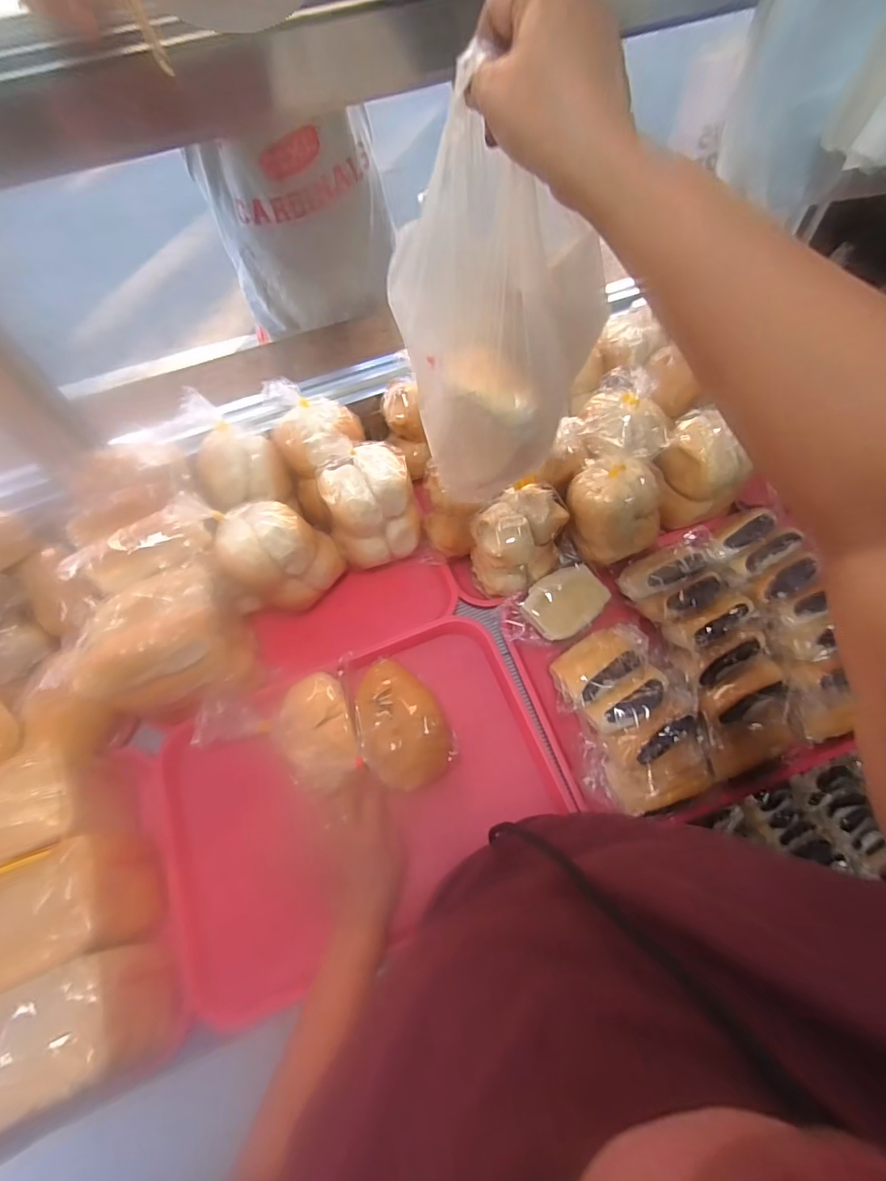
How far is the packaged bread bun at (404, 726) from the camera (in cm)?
56.8
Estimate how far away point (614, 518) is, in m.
0.57
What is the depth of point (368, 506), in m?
0.60
